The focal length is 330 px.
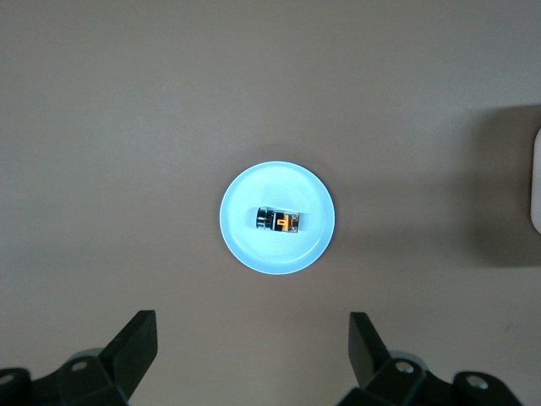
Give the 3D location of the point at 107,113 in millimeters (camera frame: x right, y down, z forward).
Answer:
(-274, -154, 539)

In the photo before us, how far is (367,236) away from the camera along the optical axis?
0.543m

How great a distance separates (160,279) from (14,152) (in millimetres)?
330

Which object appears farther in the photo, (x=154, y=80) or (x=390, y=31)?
(x=154, y=80)

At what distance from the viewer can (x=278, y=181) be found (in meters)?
0.534

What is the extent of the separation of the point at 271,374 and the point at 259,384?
1.24 inches

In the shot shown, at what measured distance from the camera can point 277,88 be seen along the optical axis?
51.7 centimetres

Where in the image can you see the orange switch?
[279,221]

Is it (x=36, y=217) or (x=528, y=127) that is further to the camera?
(x=36, y=217)

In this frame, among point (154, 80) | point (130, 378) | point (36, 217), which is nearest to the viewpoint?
point (130, 378)

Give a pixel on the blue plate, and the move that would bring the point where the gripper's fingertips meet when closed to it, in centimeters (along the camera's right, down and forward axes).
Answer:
[254, 245], offset (-2.2, 0.4, 39.0)

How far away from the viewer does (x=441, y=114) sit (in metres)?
0.507

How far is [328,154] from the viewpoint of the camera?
527 mm

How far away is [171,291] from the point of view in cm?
57.7

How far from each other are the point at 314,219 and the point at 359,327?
40.9 cm

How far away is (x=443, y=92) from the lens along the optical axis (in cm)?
50.2

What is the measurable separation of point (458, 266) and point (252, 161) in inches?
15.07

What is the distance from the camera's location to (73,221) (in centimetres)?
56.9

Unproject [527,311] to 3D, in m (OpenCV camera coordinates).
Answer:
(0.426, 0.176, 0.543)
